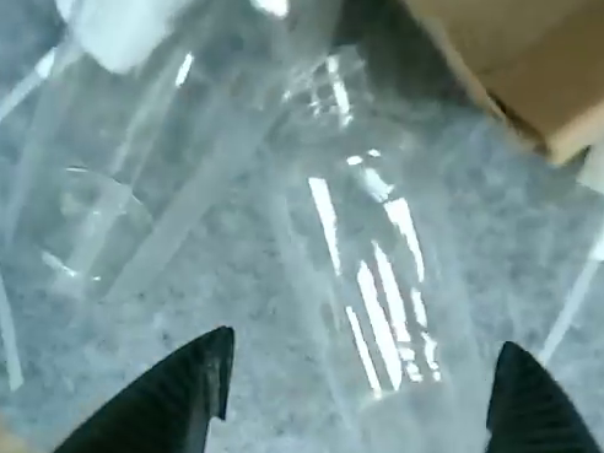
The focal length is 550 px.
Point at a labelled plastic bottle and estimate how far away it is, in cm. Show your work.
Location: (156, 108)
Endpoints: (45, 87), (265, 135)
Apparent span = √((265 - 45)² + (135 - 87)²) = 225 px
Physical span ≈ 5.9 cm
Distance from the camera = focal length · physical span / apparent span = 550 · 5.9 / 225 = 14.4 cm
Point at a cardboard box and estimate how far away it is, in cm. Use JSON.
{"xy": [549, 33], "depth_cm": 13.2}
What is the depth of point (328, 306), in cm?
16.9
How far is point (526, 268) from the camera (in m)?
0.159
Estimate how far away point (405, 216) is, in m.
0.155
